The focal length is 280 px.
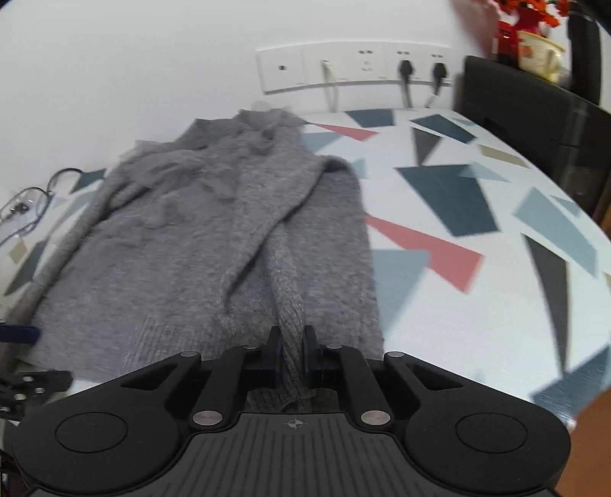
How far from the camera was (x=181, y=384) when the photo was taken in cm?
7.3

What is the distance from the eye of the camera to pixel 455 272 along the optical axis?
0.705 feet

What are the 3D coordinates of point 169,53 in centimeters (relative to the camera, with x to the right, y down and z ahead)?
(-24.6, -43.1, 42.3)

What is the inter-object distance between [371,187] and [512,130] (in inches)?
14.30

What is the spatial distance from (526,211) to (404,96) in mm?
412

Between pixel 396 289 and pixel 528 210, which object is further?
pixel 528 210

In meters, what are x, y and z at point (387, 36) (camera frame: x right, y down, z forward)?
(0.197, -0.480, 0.428)

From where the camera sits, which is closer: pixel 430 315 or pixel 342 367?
pixel 342 367

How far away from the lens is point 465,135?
16.06 inches

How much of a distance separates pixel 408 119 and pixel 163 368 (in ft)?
1.870

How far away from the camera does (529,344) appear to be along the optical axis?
15.6 cm

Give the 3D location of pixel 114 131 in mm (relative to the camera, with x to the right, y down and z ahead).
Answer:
(-402, -309, 510)

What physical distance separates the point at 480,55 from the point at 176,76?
0.693 m

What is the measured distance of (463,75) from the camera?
1.554 ft

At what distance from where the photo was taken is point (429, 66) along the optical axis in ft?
1.528

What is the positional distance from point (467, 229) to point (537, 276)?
87 mm

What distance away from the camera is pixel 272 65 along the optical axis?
1.527 feet

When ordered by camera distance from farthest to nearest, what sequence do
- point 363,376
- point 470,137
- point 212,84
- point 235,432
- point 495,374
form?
point 212,84 → point 470,137 → point 495,374 → point 363,376 → point 235,432

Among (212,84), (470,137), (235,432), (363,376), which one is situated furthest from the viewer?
(212,84)

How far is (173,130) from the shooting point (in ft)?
1.774

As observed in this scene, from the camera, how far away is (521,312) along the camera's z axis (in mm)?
175

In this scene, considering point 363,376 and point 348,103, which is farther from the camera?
point 348,103

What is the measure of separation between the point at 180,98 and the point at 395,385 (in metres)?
0.630
